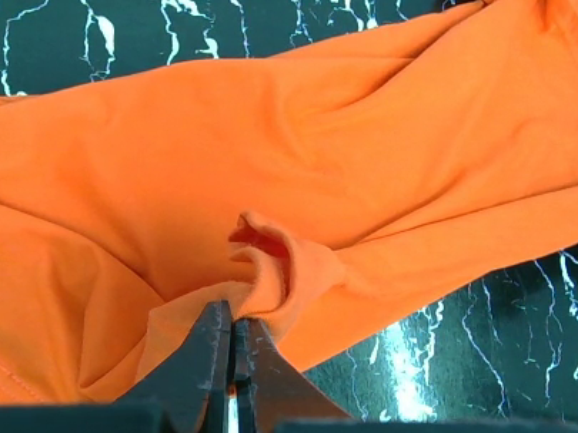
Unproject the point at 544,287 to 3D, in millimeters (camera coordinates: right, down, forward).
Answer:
(195, 55, 441)

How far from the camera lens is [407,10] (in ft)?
1.454

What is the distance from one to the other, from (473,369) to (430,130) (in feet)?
0.577

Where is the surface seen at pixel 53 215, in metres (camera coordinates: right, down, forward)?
(-0.138, -0.001, 0.315)

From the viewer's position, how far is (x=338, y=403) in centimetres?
8.2

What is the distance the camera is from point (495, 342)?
417 mm

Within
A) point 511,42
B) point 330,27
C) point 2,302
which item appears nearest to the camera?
point 2,302

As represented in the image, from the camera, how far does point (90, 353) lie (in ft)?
0.988

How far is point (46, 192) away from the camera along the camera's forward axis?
0.315 meters

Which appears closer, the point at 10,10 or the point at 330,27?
the point at 10,10

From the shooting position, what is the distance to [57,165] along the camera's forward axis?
31.7cm

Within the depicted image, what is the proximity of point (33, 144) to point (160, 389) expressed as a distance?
268 mm

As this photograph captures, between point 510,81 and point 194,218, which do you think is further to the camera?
point 510,81

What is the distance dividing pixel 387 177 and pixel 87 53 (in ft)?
0.718

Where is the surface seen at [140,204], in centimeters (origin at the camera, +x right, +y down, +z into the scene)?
(-9.0, -0.7, 33.2)

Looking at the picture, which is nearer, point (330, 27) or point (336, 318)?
point (336, 318)

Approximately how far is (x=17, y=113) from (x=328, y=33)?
0.736 ft

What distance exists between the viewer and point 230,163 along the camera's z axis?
363 mm

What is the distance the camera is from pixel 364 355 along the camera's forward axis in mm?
379

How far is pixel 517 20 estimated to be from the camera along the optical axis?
17.66 inches

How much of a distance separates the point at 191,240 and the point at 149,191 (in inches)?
1.56

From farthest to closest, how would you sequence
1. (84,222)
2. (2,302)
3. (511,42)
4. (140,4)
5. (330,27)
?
(511,42) → (330,27) → (140,4) → (84,222) → (2,302)

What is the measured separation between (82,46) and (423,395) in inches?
12.85
